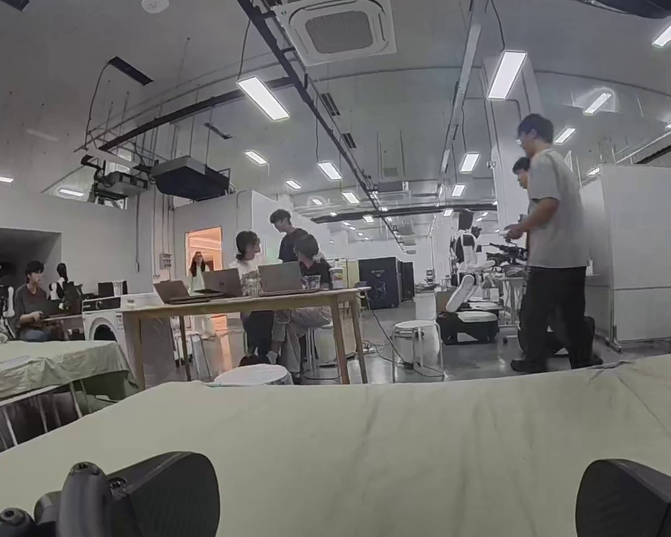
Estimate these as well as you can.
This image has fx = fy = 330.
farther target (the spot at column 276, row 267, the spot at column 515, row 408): The spot at column 276, row 267
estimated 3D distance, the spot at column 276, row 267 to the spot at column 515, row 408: 6.1 ft
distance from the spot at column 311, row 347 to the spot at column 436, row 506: 7.7 ft
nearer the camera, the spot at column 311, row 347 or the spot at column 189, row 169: The spot at column 311, row 347
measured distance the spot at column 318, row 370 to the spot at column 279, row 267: 3.9 ft
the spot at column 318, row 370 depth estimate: 9.6 ft
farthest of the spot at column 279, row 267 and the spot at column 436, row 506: The spot at column 279, row 267
